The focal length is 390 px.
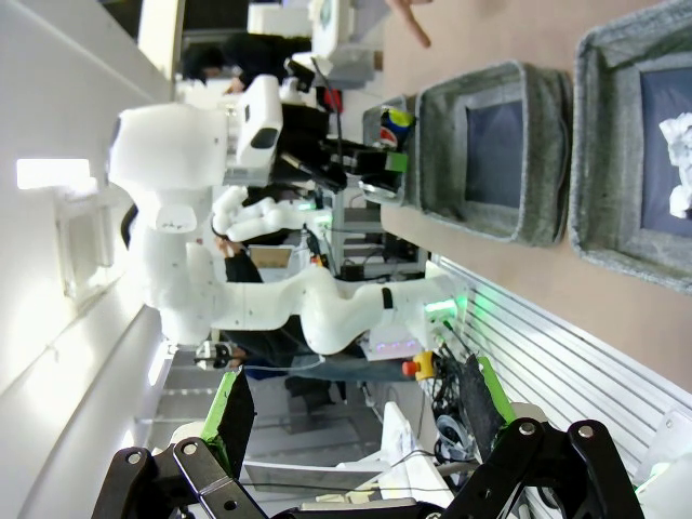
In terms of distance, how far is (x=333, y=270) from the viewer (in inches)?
101.05

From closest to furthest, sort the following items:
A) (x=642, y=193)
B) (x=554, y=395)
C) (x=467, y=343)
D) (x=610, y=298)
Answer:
(x=642, y=193) < (x=610, y=298) < (x=554, y=395) < (x=467, y=343)

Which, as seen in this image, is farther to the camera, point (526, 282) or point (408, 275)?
point (408, 275)

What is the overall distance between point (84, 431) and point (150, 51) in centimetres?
419.9

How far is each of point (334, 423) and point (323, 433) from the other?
0.199 metres

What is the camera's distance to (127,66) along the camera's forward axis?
3.160 m

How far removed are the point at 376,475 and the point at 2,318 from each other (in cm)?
185.3

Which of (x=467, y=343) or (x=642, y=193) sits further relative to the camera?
(x=467, y=343)

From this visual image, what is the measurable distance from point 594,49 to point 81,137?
10.310 feet

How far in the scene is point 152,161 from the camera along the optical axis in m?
0.353

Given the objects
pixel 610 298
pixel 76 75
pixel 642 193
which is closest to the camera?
pixel 642 193

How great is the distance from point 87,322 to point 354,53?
246.1 cm

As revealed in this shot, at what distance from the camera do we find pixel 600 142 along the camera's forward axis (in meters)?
0.318

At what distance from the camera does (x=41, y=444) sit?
1503 mm

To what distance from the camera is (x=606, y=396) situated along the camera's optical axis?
0.506 m

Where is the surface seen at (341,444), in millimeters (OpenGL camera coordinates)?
(-20, -1630, -3441)

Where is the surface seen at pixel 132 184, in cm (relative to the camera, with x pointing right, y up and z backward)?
(-21.8, 8.8, -36.4)

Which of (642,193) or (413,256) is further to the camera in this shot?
(413,256)

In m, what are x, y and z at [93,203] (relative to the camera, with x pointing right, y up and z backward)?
(-1.928, 0.506, -2.613)

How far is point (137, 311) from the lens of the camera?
3331mm

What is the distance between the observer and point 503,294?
79.6 cm

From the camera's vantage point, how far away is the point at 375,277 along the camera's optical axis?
2.640m

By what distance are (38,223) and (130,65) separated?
7.600 feet
